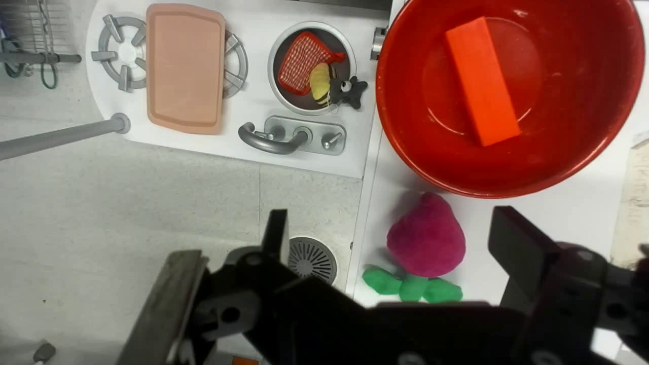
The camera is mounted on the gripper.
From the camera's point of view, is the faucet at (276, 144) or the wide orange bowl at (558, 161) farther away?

It would be the faucet.

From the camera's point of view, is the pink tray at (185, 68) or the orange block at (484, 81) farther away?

It would be the pink tray.

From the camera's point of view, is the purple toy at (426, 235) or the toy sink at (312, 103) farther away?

It would be the toy sink.

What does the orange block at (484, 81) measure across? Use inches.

It's about 1.1 in across.

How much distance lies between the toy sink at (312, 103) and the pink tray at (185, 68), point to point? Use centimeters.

24.3 cm or so.

